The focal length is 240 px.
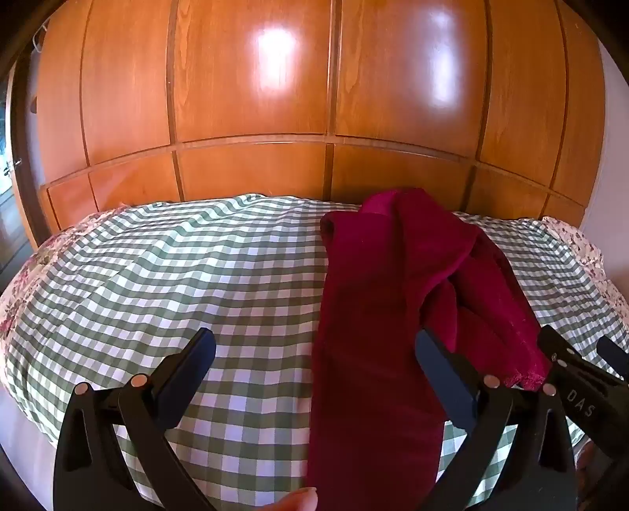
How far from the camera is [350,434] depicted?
14.4 centimetres

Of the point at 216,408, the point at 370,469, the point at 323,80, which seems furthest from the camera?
the point at 323,80

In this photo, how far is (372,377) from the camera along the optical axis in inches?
7.23

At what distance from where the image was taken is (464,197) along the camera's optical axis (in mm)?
597

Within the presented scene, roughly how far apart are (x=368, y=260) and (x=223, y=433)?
259 millimetres

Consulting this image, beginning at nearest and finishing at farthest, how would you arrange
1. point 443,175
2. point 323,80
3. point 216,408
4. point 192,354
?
point 192,354 < point 216,408 < point 323,80 < point 443,175

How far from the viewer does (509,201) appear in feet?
1.905

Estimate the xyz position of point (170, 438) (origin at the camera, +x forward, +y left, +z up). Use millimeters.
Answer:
(141, 123, -149)

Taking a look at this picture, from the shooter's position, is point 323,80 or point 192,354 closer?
point 192,354

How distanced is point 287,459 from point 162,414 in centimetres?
13.9

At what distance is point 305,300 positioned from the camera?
28.9cm

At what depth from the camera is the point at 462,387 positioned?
0.204ft

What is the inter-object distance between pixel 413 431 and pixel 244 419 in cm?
13.8

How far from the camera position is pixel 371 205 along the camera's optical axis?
1.390 feet

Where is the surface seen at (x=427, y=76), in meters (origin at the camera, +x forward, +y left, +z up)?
(0.410, -0.282, 0.467)

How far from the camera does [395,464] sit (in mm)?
120

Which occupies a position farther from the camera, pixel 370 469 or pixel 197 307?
pixel 197 307

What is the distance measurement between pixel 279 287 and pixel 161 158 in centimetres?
57.4

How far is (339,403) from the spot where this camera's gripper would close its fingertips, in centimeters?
8.4

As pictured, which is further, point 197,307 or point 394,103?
point 394,103

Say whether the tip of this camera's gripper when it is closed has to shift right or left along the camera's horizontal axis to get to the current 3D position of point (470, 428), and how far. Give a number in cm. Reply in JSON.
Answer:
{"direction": "right", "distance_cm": 5.0}

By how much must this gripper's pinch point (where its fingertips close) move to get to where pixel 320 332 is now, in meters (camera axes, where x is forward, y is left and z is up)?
(0.094, -0.007, -0.029)

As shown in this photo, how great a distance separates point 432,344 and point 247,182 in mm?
618

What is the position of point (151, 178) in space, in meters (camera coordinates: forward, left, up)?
(0.583, 0.494, 0.264)

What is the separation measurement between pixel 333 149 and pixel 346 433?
1.892 feet

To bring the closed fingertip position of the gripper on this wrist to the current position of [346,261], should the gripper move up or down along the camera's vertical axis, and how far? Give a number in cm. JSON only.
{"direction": "up", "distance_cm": 4.0}

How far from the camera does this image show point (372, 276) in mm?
289
